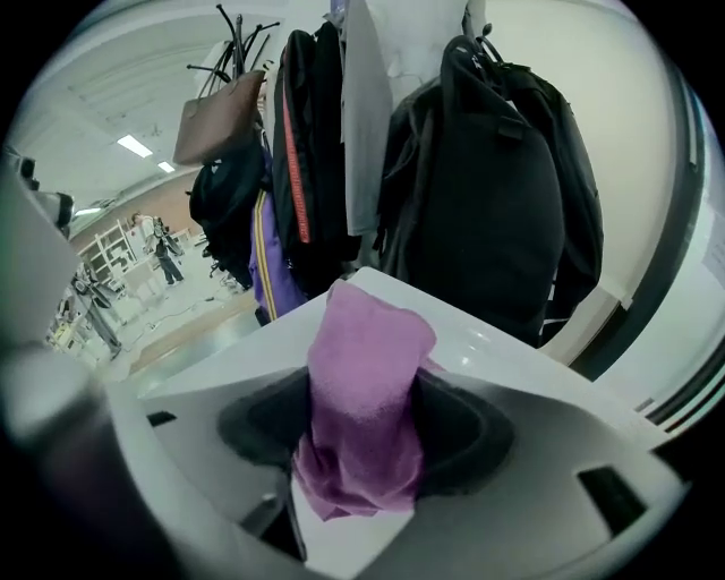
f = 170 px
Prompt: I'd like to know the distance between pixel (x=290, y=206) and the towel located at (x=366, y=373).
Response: Approximately 18.0 inches.

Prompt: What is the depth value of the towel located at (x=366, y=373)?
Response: Approximately 3.1 inches.

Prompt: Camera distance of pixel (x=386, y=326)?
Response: Approximately 3.8 inches.

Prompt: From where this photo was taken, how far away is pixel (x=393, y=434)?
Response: Approximately 2.8 inches.

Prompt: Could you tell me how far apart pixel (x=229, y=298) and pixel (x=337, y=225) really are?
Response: Approximately 90.7 inches.

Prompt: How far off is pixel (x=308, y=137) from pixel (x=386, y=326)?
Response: Approximately 17.9 inches.

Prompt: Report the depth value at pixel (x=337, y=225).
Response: Approximately 15.9 inches.

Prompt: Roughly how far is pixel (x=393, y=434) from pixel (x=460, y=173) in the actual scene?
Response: Approximately 9.8 inches.

